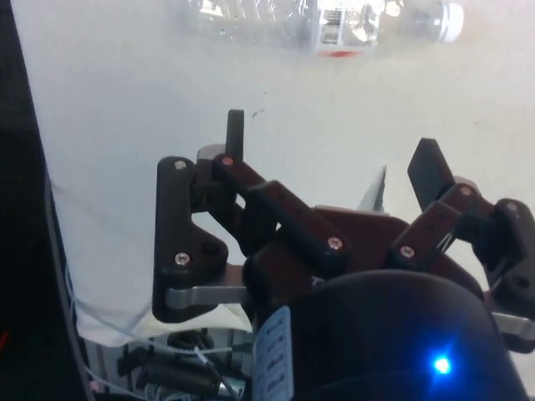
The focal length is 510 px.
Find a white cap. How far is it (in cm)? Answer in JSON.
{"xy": [452, 24], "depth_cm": 41.9}
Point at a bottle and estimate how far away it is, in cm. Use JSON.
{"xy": [337, 28], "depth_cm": 40.5}
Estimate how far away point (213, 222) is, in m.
0.61
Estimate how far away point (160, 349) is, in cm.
77.7
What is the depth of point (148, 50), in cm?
48.5
